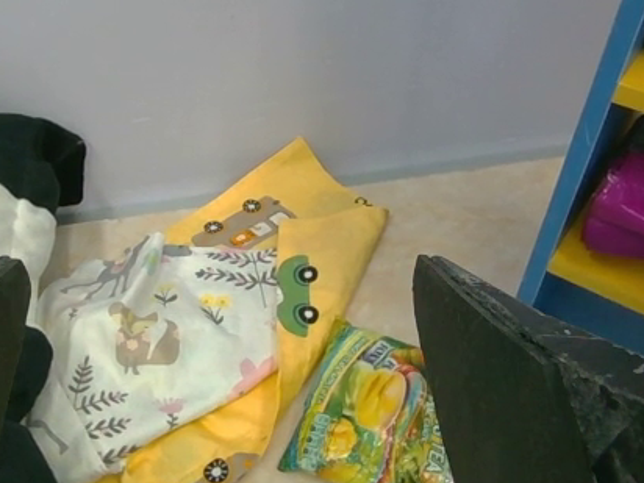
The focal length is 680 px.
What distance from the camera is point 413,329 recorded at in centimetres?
60.1

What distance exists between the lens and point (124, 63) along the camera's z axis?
1.981ft

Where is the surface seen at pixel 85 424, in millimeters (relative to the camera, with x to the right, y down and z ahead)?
(-172, 133, 481)

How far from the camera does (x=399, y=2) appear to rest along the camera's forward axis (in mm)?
645

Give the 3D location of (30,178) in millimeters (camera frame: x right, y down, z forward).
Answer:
(-257, -54, 564)

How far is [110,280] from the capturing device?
0.588m

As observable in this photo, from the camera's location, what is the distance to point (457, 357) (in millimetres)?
128

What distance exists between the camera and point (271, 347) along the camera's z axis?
560 millimetres

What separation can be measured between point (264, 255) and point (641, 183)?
328 millimetres

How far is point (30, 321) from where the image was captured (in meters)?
0.477

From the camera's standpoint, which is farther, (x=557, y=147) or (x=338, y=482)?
(x=557, y=147)

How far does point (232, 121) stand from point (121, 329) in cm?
25.8

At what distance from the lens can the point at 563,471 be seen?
0.302 feet

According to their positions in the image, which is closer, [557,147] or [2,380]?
[2,380]

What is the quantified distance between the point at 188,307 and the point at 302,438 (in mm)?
148

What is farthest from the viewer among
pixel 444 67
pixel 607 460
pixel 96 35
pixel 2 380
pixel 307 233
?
pixel 444 67

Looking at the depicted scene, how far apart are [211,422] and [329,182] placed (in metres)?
0.301

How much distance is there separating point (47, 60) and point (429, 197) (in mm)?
404

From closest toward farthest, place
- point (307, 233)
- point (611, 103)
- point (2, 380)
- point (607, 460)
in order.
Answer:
point (607, 460), point (2, 380), point (611, 103), point (307, 233)

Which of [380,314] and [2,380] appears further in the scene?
[380,314]

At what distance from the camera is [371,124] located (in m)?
0.737

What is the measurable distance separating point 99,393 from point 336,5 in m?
0.403

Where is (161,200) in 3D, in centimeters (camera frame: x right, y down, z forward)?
(-17.4, -4.4, 71.3)
